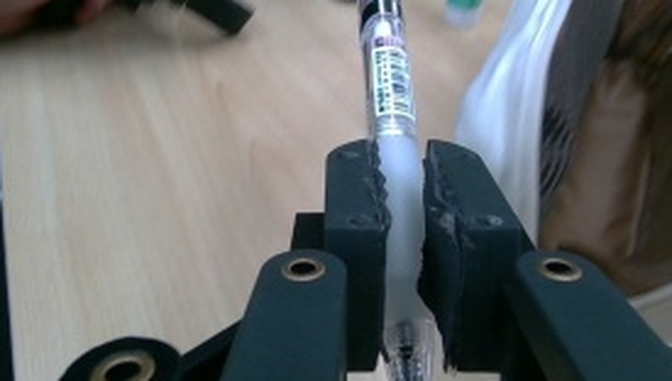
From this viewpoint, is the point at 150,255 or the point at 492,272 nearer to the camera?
the point at 492,272

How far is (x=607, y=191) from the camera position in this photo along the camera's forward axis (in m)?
0.251

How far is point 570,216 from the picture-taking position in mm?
243

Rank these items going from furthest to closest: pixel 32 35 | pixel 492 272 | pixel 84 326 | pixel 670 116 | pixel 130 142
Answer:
pixel 32 35 > pixel 130 142 > pixel 670 116 > pixel 84 326 > pixel 492 272

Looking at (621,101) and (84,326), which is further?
(621,101)

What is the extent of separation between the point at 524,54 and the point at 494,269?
0.109 metres

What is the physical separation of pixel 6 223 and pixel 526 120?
0.245m

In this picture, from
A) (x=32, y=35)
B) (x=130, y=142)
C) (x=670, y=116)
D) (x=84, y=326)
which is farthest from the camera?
(x=32, y=35)

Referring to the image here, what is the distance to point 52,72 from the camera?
0.346 meters

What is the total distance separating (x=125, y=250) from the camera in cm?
24.8

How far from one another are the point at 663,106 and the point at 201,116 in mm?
247

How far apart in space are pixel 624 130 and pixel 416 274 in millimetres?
233

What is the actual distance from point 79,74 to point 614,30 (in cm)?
32.0

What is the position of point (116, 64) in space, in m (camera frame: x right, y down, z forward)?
(-0.143, -0.082, 0.346)

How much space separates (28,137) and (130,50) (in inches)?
3.60

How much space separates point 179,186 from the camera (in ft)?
0.893

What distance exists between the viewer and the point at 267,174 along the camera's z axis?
0.275 metres

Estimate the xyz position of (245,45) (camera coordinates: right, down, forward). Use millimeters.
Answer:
(-61, -98, 355)

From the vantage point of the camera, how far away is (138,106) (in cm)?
31.7

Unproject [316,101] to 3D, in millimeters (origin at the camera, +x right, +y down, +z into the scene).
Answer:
(-11, -53, 312)

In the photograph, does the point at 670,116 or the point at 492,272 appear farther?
the point at 670,116

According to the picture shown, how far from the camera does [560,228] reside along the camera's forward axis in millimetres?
238

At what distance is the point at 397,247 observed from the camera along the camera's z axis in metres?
0.093
